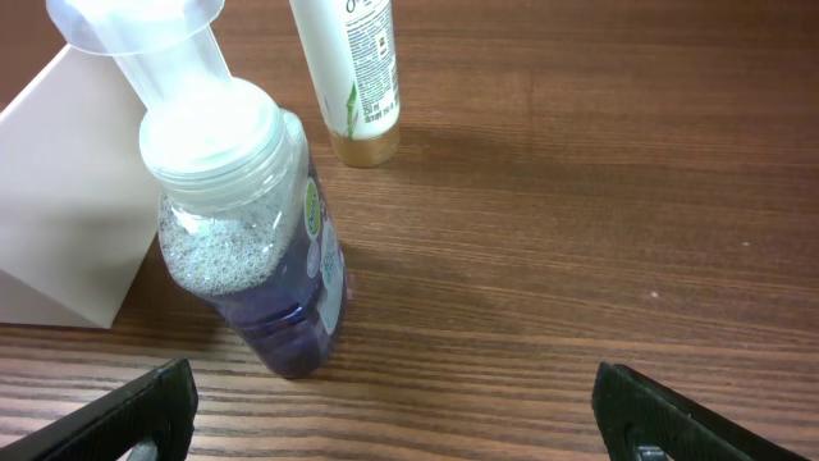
1. Could you estimate how far the tube is from the gripper's fingertips in each direction? Please give signed x, y, z in centimeters, where the axes are x right, y up, z backward.
(-3.1, 11.7, -12.9)
2. how far away is the bottle from the gripper's fingertips in x, y and z? use centimeters and camera axes x right, y up, z backward, measuring from the fingertips.
(-4.6, 3.4, -3.4)
